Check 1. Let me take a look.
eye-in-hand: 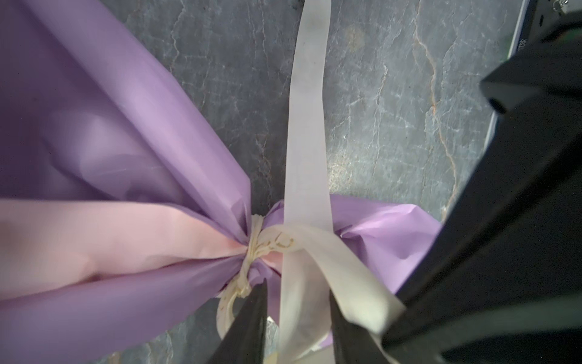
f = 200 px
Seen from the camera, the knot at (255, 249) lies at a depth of ten centimetres.
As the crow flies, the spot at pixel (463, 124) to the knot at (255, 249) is twenty-five centimetres.
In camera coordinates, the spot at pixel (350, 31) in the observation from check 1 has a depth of seventeen centimetres.
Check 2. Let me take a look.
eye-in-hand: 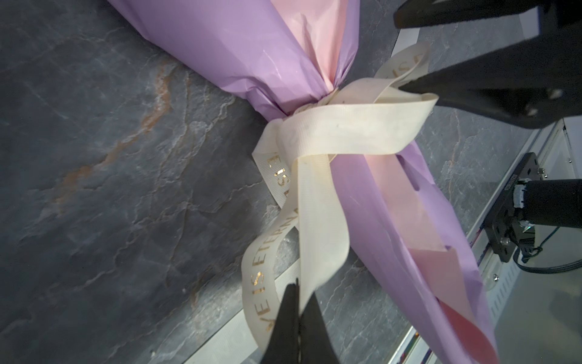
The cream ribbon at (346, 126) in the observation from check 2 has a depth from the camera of ten centimetres.
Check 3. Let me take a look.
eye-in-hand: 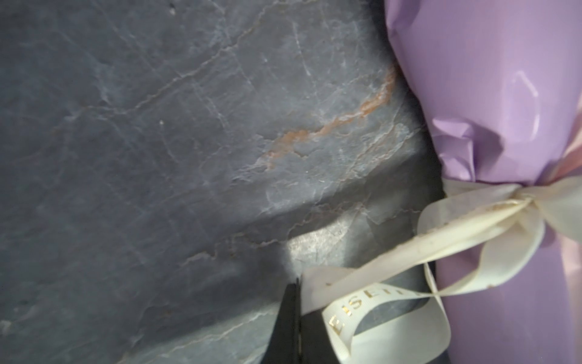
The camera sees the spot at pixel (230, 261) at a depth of ten centimetres.
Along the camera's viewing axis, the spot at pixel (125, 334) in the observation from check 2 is eleven centimetres out.
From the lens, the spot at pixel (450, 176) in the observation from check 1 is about twenty-one centimetres away.
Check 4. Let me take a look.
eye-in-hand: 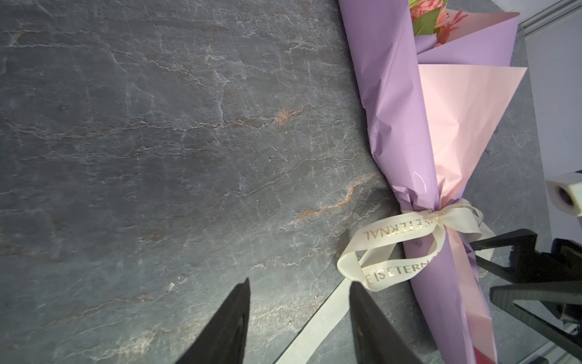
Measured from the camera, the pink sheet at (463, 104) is twenty-four centimetres away.
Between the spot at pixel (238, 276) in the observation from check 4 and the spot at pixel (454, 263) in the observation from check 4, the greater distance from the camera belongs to the spot at pixel (454, 263) in the observation from check 4.
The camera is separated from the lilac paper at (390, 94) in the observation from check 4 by twenty-two centimetres.
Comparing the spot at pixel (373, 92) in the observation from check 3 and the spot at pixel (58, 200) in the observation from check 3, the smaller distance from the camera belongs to the spot at pixel (58, 200) in the observation from check 3.
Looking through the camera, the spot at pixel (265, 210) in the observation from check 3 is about ten centimetres away.
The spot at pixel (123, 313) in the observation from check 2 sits eleven centimetres from the camera.
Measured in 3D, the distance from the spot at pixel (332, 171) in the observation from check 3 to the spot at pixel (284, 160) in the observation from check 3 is three centimetres.
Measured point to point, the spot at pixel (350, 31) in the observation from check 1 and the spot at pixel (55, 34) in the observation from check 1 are eighteen centimetres apart.
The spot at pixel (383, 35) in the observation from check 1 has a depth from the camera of eighteen centimetres.
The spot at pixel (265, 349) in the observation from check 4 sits nineteen centimetres from the camera.
